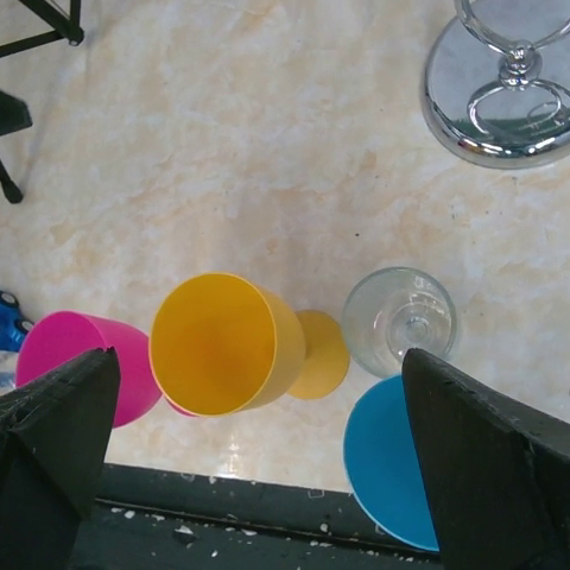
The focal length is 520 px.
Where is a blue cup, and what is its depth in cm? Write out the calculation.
Position in the image: (379, 451)
Opposite edges: (366, 392), (398, 538)
Apparent size = √((398 − 366)² + (538 − 392)²) = 149 px
Real size ≈ 6.8 cm
Distance = focal length × real size / apparent size = 520 × 6.8 / 149 = 23.7 cm
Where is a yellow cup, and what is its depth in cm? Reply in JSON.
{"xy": [242, 350], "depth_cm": 33.1}
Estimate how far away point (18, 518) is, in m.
0.089
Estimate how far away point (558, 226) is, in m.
0.379
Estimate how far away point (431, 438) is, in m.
0.123
